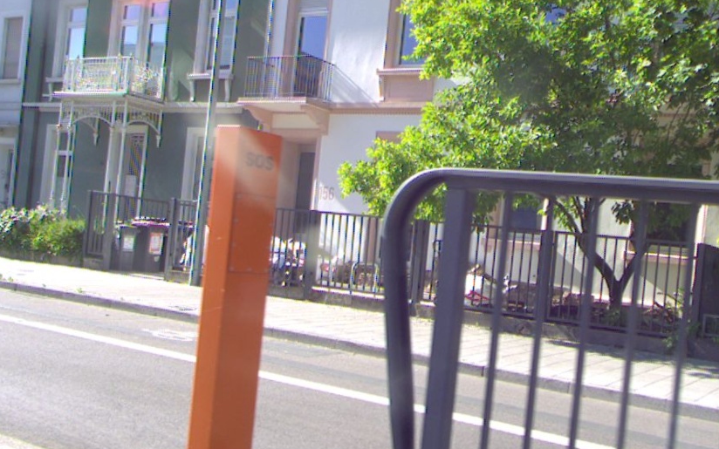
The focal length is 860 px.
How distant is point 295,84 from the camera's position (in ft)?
72.2

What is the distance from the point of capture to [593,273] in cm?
228

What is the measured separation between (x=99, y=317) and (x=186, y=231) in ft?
27.5

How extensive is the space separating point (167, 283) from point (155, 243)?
7.83ft

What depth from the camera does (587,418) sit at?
744 cm

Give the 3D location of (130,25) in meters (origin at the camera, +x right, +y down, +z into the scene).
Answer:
(-6.59, -5.52, 25.84)

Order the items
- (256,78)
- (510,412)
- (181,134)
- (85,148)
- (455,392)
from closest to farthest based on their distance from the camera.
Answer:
(510,412), (455,392), (256,78), (181,134), (85,148)

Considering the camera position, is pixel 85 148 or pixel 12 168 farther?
pixel 12 168

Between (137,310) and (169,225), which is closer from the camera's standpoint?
(137,310)

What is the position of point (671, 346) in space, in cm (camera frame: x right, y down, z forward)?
(421, 158, 1126)

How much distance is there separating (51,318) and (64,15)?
61.8ft

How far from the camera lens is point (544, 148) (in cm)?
1182

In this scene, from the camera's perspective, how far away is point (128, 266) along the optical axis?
1873cm

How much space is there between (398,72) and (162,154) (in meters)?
7.96

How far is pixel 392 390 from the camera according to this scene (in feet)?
26.4

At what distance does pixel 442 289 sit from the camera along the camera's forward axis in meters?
2.50

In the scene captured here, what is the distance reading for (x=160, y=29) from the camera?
25.3 meters

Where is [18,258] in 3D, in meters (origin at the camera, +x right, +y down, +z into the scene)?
(-7.52, 0.75, 19.79)

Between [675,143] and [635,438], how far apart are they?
27.8ft

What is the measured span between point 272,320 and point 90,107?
74.9 ft

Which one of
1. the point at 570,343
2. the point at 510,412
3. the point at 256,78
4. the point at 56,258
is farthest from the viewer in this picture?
the point at 256,78

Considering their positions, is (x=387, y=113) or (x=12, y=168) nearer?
(x=387, y=113)

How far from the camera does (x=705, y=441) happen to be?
6.78 meters
